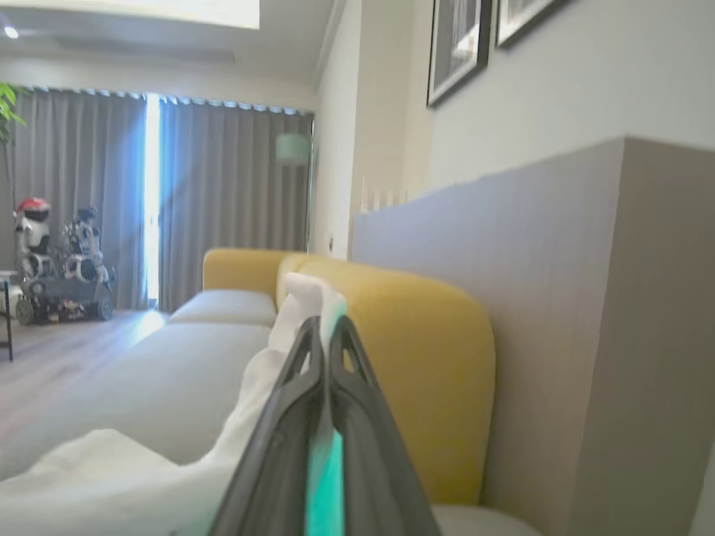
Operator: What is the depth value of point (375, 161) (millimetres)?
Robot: Roughly 1980 millimetres
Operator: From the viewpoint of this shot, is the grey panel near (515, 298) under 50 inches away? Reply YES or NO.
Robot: YES
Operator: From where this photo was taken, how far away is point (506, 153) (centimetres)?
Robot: Roughly 118.8 centimetres
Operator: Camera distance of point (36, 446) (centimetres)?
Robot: Roughly 55.6 centimetres
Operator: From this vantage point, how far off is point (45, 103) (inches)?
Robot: Roughly 126.2 inches
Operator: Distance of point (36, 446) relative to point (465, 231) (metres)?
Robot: Roughly 0.925 metres
